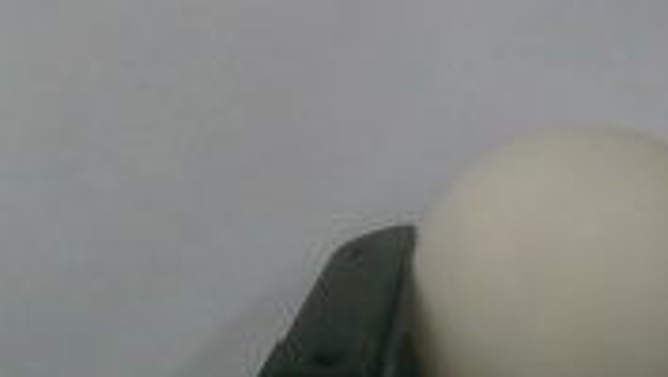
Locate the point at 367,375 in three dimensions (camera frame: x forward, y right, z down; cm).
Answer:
(7.0, 0.3, 1.6)

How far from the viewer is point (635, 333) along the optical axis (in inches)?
2.51

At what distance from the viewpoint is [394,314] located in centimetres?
8.2

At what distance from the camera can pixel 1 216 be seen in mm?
129

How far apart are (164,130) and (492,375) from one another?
0.264 ft

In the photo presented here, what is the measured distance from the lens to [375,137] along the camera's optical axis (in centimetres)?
13.3

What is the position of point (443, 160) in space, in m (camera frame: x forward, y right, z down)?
(0.130, 0.018, -0.004)

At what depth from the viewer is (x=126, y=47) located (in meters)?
0.148

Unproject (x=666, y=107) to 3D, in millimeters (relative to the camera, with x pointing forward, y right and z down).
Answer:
(133, 56, -14)

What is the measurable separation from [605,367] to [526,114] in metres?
0.075

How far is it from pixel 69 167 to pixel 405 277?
0.066 m

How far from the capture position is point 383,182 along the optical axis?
12.8 centimetres

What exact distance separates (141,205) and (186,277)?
15mm

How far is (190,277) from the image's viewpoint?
121 millimetres

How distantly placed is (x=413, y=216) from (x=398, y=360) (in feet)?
0.156

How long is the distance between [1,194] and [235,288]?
0.039 m

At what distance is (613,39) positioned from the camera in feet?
0.469

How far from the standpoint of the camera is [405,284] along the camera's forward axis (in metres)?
0.088
